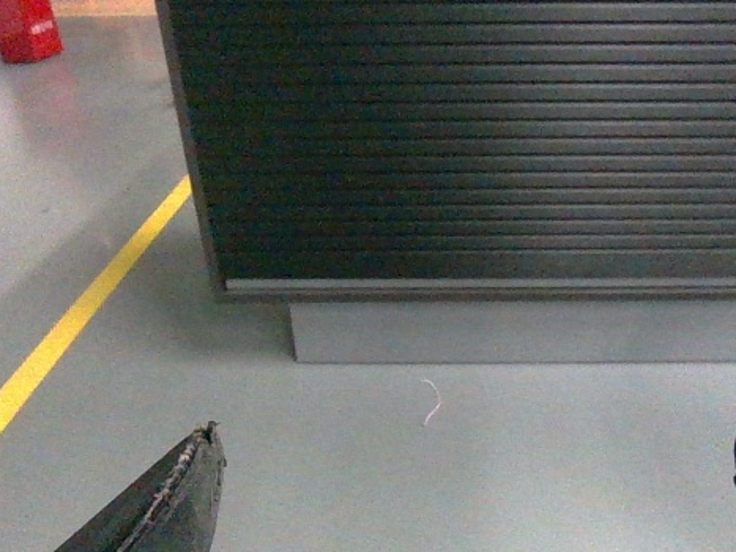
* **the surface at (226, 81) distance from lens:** 79.7 centimetres.
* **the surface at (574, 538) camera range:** 72.5 centimetres.
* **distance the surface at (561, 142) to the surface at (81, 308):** 92.8 centimetres.
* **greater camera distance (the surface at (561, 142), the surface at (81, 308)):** The surface at (81, 308).
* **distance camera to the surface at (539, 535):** 73.1 centimetres.
